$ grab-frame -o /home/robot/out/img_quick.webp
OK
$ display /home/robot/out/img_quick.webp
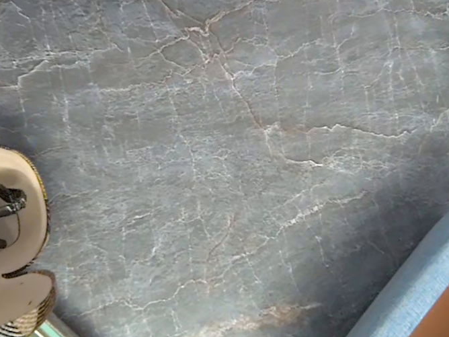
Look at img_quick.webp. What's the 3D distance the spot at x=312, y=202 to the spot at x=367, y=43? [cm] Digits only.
10.2

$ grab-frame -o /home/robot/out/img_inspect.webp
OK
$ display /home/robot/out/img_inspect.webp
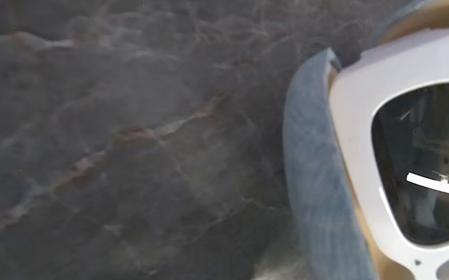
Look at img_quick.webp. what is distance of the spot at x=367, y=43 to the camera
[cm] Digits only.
28.9

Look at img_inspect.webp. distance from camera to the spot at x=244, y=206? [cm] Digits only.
10.0

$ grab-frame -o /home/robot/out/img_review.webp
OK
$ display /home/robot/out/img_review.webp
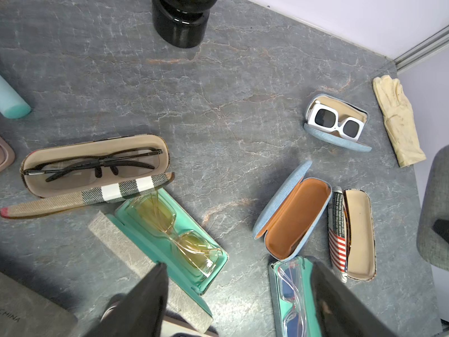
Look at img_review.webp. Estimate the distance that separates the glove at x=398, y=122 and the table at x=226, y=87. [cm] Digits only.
49.4

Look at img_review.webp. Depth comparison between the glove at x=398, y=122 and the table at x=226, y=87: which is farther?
glove

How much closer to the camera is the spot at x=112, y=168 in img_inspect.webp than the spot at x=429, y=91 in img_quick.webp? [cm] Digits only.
21.5

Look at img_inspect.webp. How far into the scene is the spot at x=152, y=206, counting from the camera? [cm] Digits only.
9.2

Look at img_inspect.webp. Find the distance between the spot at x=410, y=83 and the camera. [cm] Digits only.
6.3

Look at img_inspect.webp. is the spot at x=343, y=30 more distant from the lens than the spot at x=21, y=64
yep

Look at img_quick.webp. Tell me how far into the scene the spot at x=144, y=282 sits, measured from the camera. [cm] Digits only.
25.3

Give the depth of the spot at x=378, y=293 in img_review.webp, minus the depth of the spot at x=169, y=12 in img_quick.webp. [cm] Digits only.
13.8

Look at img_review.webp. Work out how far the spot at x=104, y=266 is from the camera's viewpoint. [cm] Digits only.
25.5

